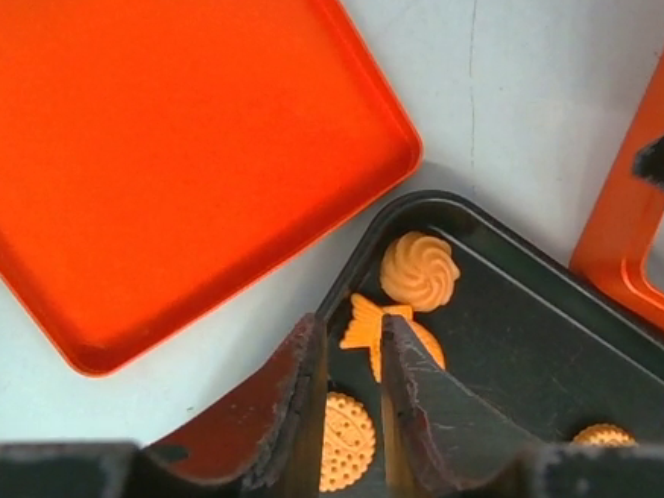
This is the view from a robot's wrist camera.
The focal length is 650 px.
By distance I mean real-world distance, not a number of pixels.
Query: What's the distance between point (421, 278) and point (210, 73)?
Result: about 0.148m
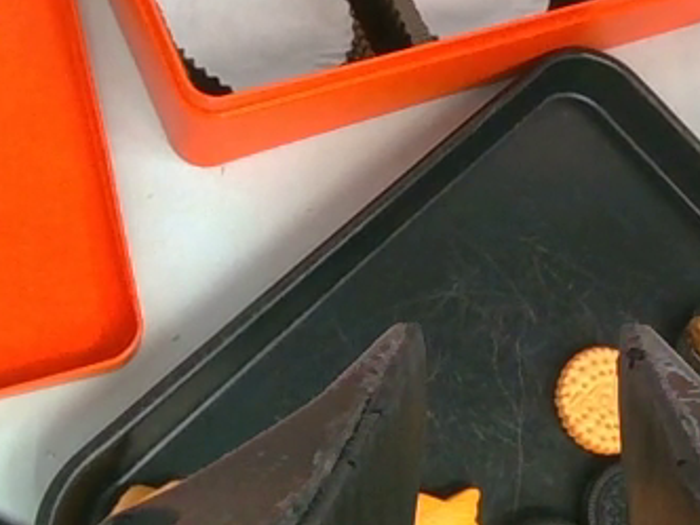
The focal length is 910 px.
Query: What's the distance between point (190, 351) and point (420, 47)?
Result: about 0.156m
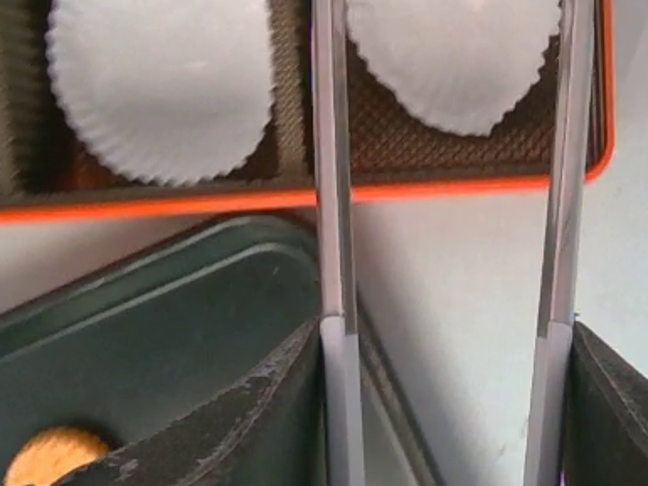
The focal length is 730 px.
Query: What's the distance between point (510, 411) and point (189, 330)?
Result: about 0.137m
